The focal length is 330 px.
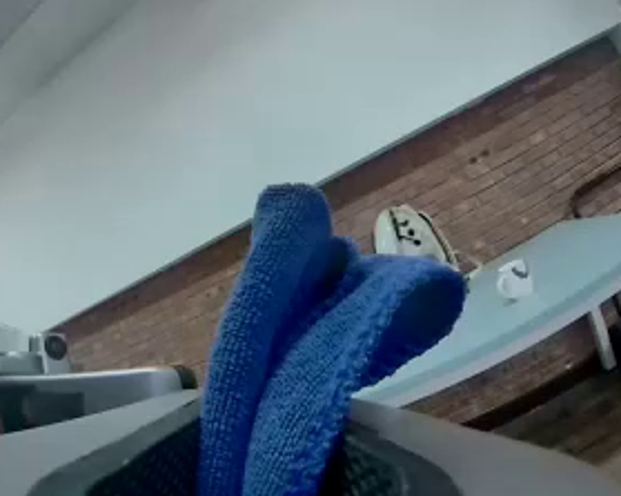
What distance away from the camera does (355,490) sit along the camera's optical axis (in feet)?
0.25

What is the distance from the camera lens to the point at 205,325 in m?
1.73

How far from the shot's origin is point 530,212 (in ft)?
4.86

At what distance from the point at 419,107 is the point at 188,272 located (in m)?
1.42

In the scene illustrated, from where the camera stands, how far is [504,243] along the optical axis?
150.1cm

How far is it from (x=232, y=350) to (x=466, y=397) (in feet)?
5.73

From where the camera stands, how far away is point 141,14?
165.8cm

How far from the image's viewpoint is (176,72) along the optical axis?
5.311 ft

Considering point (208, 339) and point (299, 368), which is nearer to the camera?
point (299, 368)

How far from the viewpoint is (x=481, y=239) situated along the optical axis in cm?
152.0

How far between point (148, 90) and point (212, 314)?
1.33 meters

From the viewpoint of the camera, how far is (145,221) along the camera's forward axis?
1.65 m

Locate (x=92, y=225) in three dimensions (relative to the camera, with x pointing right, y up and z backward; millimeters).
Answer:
(-1268, 122, -1709)

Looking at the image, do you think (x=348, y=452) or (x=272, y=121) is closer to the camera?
(x=348, y=452)

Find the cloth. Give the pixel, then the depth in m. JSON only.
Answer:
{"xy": [290, 425], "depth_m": 0.078}

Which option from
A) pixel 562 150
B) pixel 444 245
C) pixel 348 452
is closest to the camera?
pixel 348 452

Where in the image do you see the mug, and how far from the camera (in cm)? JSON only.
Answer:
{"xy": [513, 281], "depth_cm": 86.3}

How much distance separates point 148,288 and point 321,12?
5.840ft

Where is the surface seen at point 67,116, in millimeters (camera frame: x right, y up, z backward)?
(-1560, 860, -1747)
